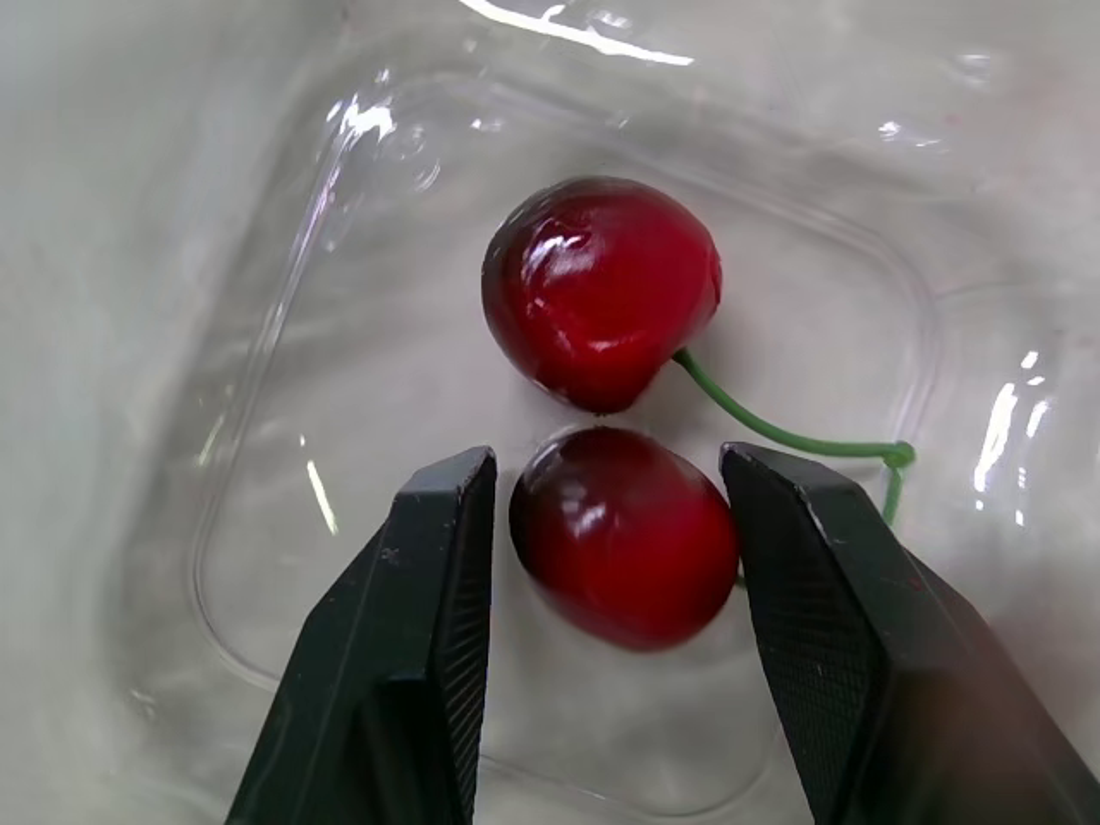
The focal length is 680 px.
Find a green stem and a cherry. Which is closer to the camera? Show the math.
Green stem: pixel (896, 454), depth ≈ 10.6 cm
Cherry: pixel (624, 533), depth ≈ 8.2 cm
Compare the depths: 8.2 < 10.6
Closer to the camera: cherry
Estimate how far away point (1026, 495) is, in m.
0.10
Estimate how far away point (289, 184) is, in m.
0.11
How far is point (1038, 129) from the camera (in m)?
0.10
